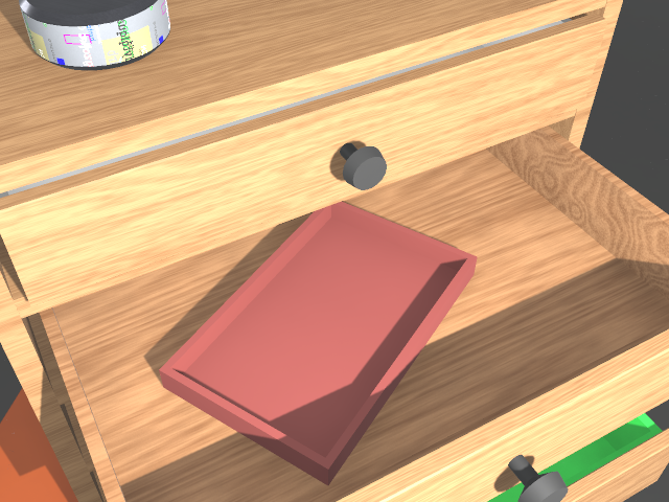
**Question:** Find how much deeper pixel (658, 410) is than pixel (332, 118) in this image. I need it in millimetres.
**Answer:** about 1488 mm

**Question:** I'd like the distance from the camera to the tray at (321, 335). I need it in millimetres.
**Answer:** about 511 mm

**Question:** What's the depth to pixel (654, 474)? I need it in millimetres.
**Answer:** about 619 mm

